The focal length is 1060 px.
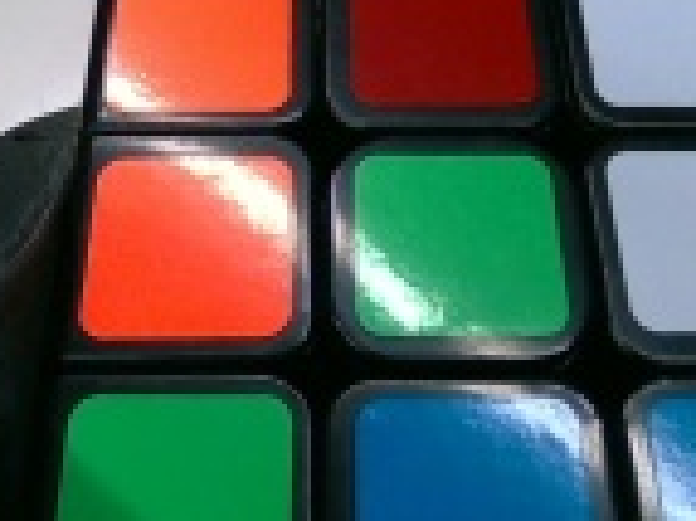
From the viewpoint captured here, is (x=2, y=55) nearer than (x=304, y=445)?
No

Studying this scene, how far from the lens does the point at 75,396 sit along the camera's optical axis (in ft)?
0.255

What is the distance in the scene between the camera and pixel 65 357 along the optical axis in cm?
7.9

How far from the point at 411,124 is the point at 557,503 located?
0.033 metres

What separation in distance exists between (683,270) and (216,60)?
0.044 m

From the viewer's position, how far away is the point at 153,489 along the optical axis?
74 mm

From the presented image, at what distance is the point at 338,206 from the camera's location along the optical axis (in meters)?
0.086

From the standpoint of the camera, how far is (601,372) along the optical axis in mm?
81

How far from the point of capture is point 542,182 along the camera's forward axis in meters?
0.087

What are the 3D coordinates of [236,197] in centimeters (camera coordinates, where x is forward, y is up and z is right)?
(8.7, 0.5, -0.9)

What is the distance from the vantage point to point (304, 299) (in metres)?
0.082

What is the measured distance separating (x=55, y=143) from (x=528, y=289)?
4.2cm

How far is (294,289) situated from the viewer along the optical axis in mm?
82

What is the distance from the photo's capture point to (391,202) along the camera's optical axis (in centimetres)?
8.6

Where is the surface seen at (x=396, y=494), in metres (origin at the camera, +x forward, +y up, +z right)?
(0.074, -0.016, 0.003)

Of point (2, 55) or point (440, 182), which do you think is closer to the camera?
point (440, 182)

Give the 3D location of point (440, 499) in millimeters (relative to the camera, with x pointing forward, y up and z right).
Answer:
(74, -16, 6)

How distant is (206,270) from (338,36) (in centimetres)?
2.6

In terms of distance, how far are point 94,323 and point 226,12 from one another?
0.033m
